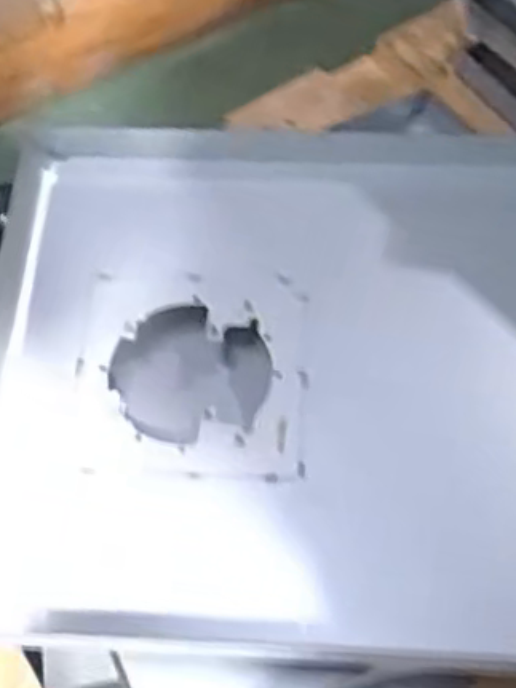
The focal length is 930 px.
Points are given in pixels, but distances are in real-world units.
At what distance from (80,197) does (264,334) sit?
0.535 ft

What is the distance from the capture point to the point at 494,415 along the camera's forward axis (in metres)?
0.514

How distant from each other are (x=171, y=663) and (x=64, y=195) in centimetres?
31.2

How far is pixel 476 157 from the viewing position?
2.009ft

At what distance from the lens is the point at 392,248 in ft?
1.925

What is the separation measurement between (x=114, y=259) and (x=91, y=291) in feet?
0.095

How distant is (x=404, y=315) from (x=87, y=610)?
249mm

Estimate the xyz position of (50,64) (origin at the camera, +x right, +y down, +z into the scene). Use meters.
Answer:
(-0.213, -0.284, 0.967)

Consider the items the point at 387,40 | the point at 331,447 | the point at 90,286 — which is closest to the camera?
the point at 331,447

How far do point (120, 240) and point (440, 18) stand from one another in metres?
0.420

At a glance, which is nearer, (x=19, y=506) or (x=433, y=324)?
(x=19, y=506)

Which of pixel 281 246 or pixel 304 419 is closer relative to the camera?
pixel 304 419

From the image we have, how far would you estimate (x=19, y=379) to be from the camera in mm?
528

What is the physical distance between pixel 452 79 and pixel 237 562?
531 millimetres

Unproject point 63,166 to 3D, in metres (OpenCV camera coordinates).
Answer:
(-0.129, -0.117, 0.621)

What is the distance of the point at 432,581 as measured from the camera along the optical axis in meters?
0.457

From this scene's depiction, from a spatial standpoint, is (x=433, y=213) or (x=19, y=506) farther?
(x=433, y=213)

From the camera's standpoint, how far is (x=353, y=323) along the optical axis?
1.821 ft

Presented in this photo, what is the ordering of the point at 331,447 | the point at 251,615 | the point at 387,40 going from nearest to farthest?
1. the point at 251,615
2. the point at 331,447
3. the point at 387,40

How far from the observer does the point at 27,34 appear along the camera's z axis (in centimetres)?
93.6

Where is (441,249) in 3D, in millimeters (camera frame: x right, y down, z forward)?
(112, -57, 583)

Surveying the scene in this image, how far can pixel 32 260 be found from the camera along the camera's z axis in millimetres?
578

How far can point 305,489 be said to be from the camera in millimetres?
497
